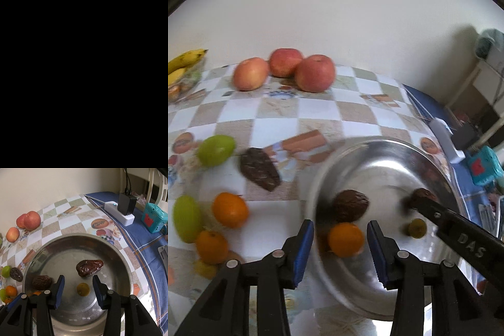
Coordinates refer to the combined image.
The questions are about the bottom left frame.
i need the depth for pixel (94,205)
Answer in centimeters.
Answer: about 28.4cm
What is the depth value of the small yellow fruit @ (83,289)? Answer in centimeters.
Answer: about 12.9cm
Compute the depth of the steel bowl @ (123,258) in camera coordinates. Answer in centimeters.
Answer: about 13.6cm
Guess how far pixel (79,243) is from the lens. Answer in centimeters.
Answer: about 18.3cm
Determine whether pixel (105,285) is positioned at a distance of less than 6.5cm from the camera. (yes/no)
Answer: no
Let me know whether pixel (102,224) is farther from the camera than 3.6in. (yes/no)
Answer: yes
